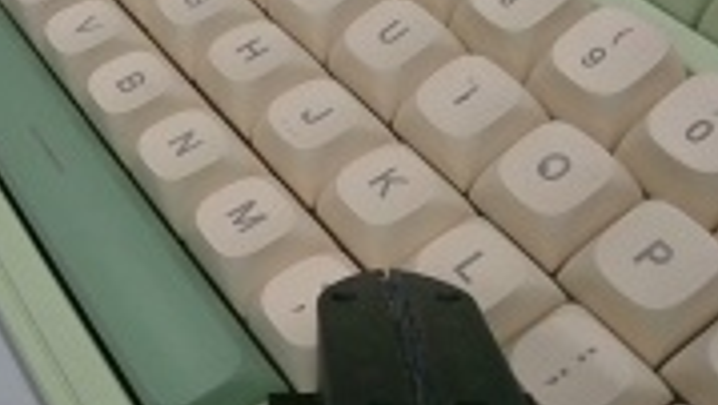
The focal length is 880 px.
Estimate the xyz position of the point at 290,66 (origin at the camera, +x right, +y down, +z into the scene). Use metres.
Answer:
(-0.011, -0.022, 0.145)

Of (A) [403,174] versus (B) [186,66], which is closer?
(A) [403,174]

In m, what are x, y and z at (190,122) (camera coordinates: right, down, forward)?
(-0.027, -0.013, 0.141)

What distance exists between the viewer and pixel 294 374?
11.3cm

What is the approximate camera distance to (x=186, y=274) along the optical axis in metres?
0.12

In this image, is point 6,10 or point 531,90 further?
point 6,10

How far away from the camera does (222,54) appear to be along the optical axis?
0.15 meters

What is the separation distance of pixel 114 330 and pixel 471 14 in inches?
2.92

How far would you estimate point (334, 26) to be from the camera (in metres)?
0.15

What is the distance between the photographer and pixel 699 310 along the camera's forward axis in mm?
108

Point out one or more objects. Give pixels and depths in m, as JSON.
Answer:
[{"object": "green space bar", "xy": [66, 186], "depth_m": 0.137}]

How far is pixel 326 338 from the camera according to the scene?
0.277 ft

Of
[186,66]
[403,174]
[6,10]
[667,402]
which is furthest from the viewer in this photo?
[6,10]

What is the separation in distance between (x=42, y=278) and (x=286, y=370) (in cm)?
4.4

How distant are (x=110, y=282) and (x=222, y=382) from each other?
0.03 metres

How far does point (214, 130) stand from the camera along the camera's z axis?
0.456 ft

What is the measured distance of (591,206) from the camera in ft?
0.39
